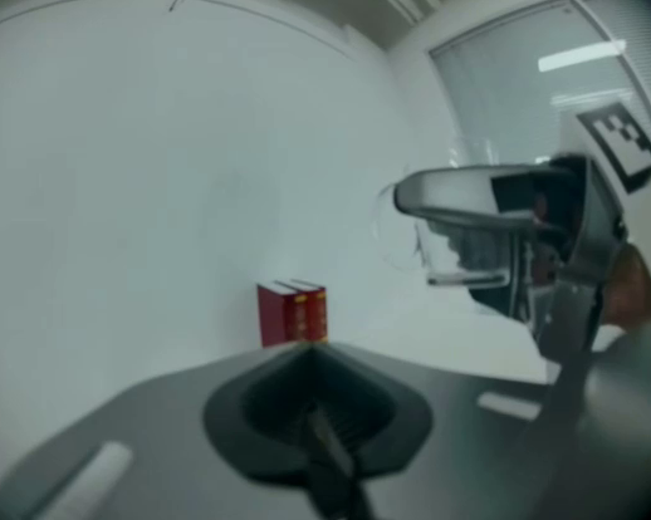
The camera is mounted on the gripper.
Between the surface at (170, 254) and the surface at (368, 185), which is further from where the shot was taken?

The surface at (368, 185).

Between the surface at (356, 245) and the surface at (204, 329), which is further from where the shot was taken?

The surface at (356, 245).

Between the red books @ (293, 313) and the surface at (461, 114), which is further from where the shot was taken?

The surface at (461, 114).

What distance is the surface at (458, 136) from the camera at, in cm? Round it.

About 77 cm.

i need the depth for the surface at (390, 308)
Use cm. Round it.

About 79 cm.

